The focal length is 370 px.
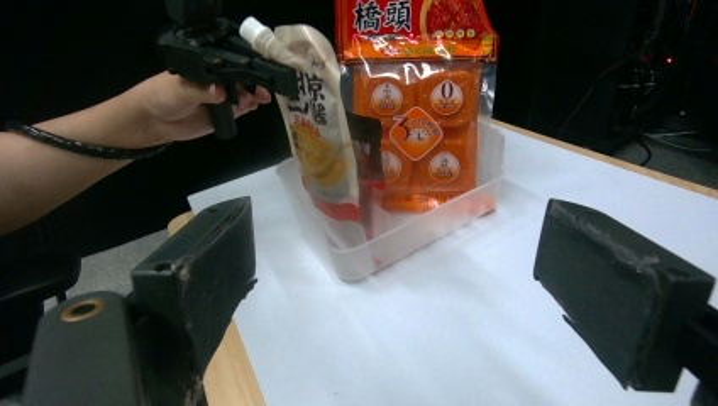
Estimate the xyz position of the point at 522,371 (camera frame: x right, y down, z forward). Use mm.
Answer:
(123, 127, 274)

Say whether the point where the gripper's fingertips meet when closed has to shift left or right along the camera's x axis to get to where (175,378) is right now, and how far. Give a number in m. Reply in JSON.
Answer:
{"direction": "left", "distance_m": 0.043}

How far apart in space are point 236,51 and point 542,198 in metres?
0.376

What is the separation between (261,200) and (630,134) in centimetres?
177.8

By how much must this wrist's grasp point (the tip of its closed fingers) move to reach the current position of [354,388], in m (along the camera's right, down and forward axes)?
(-0.011, 0.137, 0.171)

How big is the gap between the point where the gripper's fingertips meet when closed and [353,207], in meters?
0.198

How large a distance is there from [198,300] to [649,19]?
80.80 inches

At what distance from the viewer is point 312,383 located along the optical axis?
0.957 feet

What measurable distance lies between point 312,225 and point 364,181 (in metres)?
0.080

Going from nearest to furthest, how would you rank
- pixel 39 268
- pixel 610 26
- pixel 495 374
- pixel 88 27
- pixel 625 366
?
pixel 625 366 < pixel 495 374 < pixel 39 268 < pixel 88 27 < pixel 610 26

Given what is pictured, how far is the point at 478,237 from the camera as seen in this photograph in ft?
1.328

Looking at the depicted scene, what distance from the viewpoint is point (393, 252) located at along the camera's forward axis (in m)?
0.377

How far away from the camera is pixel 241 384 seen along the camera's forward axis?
299mm

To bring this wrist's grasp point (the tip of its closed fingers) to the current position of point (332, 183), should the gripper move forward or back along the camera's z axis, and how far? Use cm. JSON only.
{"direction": "forward", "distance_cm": 18.9}

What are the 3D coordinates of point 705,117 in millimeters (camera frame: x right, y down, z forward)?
(1457, -357, 1538)

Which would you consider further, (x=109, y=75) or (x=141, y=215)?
(x=141, y=215)

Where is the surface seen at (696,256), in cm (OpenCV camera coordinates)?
(31.4, 5.0, 33.9)

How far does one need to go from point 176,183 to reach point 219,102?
1.200 m

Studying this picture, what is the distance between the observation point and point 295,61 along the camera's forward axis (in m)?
0.274

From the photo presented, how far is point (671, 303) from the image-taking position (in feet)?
0.183

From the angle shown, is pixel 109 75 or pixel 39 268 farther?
pixel 109 75

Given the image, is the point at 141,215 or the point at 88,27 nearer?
the point at 88,27

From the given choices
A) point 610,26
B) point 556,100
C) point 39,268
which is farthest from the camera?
point 556,100

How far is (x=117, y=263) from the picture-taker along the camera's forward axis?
60.57 inches

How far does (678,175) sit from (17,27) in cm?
219.5

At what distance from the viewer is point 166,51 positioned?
31.3cm

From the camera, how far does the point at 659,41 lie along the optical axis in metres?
1.575
